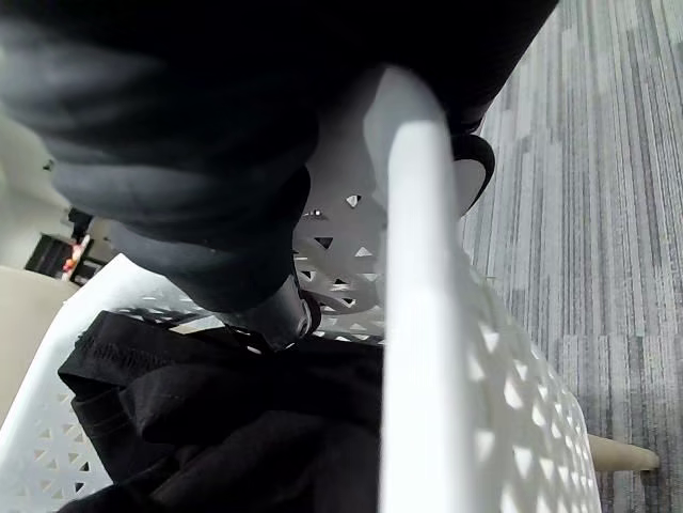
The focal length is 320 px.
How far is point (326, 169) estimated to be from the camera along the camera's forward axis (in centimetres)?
7.2

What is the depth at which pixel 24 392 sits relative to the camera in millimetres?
173

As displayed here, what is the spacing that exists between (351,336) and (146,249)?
0.09 meters

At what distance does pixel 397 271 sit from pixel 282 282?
0.159ft

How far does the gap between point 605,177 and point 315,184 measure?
702 millimetres

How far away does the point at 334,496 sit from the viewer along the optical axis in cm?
9.5

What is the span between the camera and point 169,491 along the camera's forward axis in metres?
0.09

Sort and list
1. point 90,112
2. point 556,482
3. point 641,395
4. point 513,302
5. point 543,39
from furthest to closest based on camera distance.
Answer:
point 543,39, point 513,302, point 641,395, point 556,482, point 90,112

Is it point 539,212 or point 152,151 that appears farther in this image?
point 539,212

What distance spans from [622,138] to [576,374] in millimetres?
426

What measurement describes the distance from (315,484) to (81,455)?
6.27 inches

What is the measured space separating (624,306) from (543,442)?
533 millimetres

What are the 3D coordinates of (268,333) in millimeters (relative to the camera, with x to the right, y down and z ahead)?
(-21, 21, 107)

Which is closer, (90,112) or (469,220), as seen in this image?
(90,112)

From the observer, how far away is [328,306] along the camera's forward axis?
0.414ft

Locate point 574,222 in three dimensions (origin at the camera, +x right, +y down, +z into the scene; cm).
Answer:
(42.9, -8.4, 57.8)

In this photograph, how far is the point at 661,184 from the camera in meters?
0.50

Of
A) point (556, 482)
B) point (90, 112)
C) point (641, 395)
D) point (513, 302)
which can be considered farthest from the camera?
point (513, 302)

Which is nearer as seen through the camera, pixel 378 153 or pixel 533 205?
pixel 378 153

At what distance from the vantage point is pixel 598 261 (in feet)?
1.73

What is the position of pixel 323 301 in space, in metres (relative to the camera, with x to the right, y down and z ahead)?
(-0.004, 0.012, 0.124)

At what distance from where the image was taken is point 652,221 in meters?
0.49

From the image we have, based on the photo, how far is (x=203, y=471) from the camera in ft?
0.31
